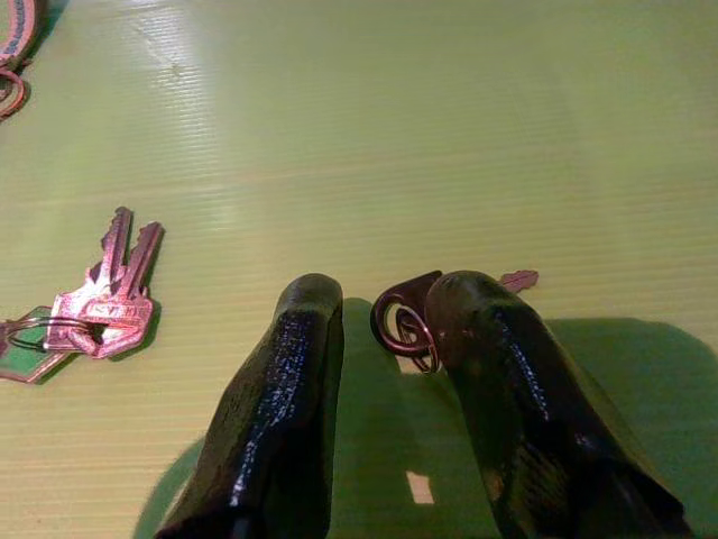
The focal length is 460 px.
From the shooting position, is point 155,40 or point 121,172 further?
point 155,40

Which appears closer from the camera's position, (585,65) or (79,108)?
(585,65)

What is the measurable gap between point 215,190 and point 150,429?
76 mm

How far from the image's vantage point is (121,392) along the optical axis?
0.120 meters

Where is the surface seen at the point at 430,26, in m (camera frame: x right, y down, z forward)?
(0.027, -0.097, 0.179)

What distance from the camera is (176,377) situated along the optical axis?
120 mm

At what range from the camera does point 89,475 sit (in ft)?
0.363

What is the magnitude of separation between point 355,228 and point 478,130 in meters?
0.054

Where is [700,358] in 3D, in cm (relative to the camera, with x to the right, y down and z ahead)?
(7.9, 2.1, 10.5)

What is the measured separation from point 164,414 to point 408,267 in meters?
0.075

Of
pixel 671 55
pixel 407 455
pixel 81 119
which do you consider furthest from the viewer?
pixel 81 119

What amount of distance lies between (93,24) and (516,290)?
228mm

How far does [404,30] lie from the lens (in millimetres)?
180

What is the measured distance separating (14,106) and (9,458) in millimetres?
144

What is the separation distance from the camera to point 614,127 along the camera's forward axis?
0.142 m

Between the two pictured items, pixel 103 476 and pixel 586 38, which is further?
pixel 586 38

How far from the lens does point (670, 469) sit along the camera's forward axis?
0.095 m

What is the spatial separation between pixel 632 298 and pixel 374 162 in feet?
0.274

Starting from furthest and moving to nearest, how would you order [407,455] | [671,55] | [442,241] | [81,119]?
[81,119] > [671,55] > [442,241] > [407,455]

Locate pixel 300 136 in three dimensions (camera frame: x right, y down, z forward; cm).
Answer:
(-2.2, -4.6, 15.8)

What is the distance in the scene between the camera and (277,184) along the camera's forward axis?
14.8 centimetres

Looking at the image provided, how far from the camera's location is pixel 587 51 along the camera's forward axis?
0.526 feet

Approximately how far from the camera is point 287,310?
8.7 centimetres
